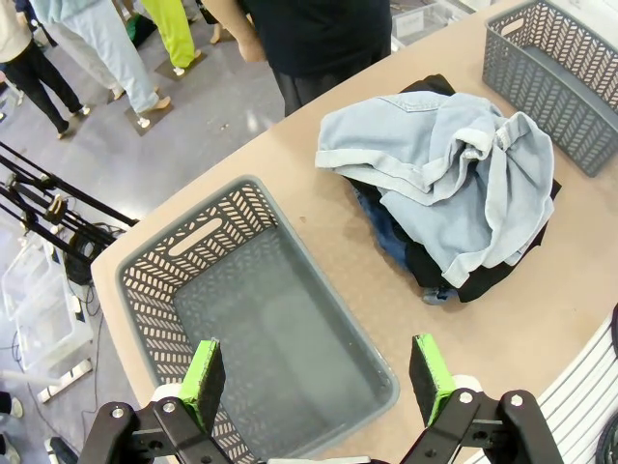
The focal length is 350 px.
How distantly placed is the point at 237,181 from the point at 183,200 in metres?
0.212

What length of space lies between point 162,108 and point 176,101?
99mm

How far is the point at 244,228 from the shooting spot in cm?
48.6

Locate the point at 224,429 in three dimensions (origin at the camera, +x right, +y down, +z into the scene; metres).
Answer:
(-0.105, 0.248, 0.385)

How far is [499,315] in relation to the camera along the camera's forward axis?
1.320 ft

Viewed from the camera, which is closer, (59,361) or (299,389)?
(299,389)

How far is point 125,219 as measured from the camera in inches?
58.80

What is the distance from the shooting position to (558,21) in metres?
0.460

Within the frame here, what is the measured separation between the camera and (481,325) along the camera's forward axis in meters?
0.404

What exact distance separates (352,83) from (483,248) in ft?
1.324

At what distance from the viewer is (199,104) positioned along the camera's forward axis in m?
1.961

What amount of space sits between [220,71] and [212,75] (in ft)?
0.193

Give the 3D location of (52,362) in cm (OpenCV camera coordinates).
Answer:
(-138.3, 70.3, 143.9)

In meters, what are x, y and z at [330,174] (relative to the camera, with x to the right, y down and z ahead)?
(0.035, -0.091, 0.535)

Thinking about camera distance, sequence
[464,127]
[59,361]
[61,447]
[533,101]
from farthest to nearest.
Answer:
[59,361] → [61,447] → [533,101] → [464,127]

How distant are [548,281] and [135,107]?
217.1 centimetres

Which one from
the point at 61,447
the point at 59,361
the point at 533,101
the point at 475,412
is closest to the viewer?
the point at 475,412

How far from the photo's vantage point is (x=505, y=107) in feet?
1.700

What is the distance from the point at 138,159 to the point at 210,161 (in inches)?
21.15

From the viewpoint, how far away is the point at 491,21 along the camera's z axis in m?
0.448

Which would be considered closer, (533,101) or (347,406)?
(347,406)

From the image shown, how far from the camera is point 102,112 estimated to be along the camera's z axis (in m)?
2.219

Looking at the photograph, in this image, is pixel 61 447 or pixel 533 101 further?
pixel 61 447
